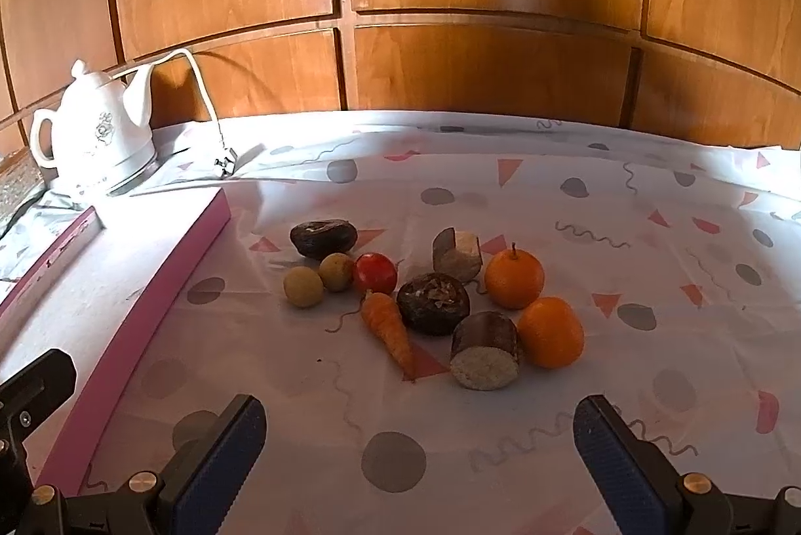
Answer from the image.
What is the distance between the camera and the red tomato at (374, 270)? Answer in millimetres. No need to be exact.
257 mm.
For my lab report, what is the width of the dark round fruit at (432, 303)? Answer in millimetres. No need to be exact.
It measures about 41 mm.
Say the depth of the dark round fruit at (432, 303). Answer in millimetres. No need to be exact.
233 mm.
